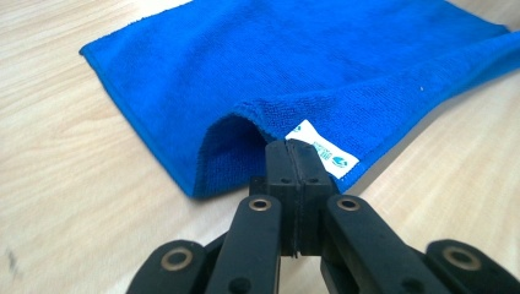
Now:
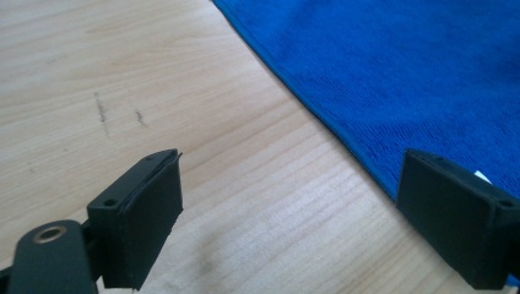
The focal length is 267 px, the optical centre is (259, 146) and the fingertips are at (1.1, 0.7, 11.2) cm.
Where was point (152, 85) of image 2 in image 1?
[34, 204]
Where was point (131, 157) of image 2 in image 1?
out of view
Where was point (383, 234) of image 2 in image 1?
out of view
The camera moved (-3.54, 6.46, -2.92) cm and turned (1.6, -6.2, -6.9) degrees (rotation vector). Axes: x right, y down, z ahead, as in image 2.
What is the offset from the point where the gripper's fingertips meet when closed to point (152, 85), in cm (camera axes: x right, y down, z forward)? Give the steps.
Same point in image 1: (34, 204)
Lens distortion: small
Corrected for the turn = (34, 204) rotated by (-1.6, 6.2, 6.9) degrees = (73, 183)
Disparity in y = 183 - 85 = 98 px
Pixels from centre = 183 - 146 = 37 px
Depth = (focal length * move down - pixels from centre * move ahead) / disparity = (267 * 6.46 - 37 * (-2.92)) / 98 = (1724.82 - (-108.04)) / 98 = 1832.86 / 98 = 18.7 cm
Right of the camera = (x - centre x) * depth / focal length = (152 - 259) * 18.7 / 267 = -7.5 cm
Down from the camera = (y - centre y) * depth / focal length = (85 - 146) * 18.7 / 267 = -4.3 cm
Offset = (right, down, depth) - fingertips = (-7.5, -4.3, 18.7) - (1.1, 0.7, 11.2) = (-8.6, -5.0, 7.5) cm
Would closing now pinch that exact spot? no
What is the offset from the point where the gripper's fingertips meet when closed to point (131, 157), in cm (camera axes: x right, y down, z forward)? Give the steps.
Same point in image 1: out of view, so can't triangulate
Estimated depth ≈ 15.1 cm
Right of the camera = (x - centre x) * depth / focal length = (131 - 259) * 15.1 / 267 = -7.2 cm
Down from the camera = (y - centre y) * depth / focal length = (157 - 146) * 15.1 / 267 = 0.6 cm
Offset = (right, down, depth) - fingertips = (-7.2, 0.6, 15.1) - (1.1, 0.7, 11.2) = (-8.3, -0.1, 3.9) cm
Would closing now pinch that exact spot? no
